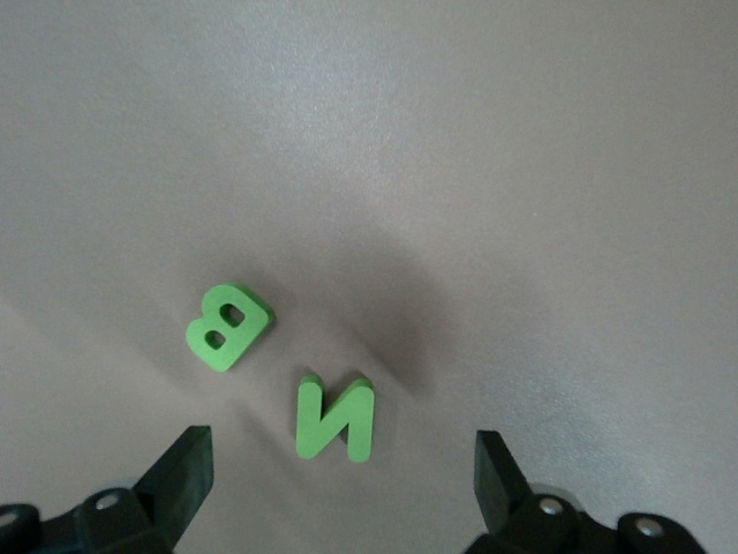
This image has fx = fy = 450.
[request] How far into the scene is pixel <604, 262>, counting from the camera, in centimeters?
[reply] 17.6
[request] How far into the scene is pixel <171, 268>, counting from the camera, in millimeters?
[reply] 178
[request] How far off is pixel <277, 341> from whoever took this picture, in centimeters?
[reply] 18.2
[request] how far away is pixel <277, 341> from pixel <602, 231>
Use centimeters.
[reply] 13.6
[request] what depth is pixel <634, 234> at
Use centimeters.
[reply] 17.4
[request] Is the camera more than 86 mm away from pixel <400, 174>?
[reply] yep
